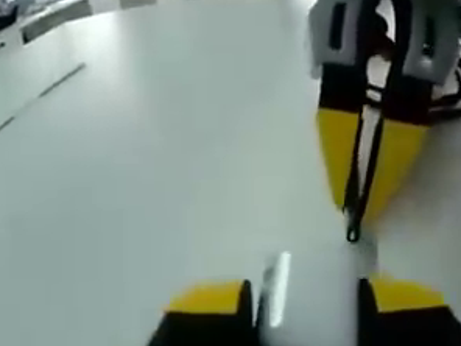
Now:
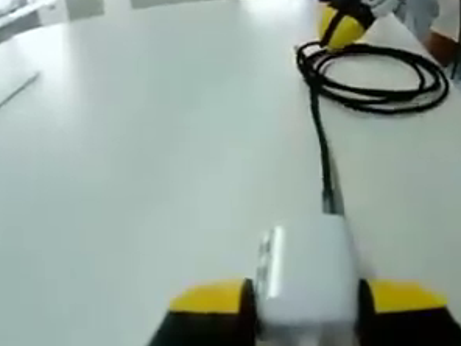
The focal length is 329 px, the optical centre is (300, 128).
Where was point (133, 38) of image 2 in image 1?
[178, 30]
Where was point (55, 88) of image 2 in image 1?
[98, 78]
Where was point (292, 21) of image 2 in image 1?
hidden
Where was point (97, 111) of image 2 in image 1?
[136, 104]
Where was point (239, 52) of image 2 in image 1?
[280, 48]
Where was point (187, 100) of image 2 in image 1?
[224, 96]
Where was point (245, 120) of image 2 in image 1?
[277, 119]
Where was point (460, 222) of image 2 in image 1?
out of view
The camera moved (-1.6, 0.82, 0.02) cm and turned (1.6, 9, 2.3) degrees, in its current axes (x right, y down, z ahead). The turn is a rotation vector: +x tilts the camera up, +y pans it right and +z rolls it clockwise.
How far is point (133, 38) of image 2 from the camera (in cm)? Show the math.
Same point in image 1: (178, 30)
Lens distortion: too large to triangulate
Depth by eye: about 50.4 cm
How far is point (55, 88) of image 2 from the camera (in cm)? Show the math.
Same point in image 1: (98, 78)
Lens distortion: too large to triangulate
Depth by eye: about 34.7 cm
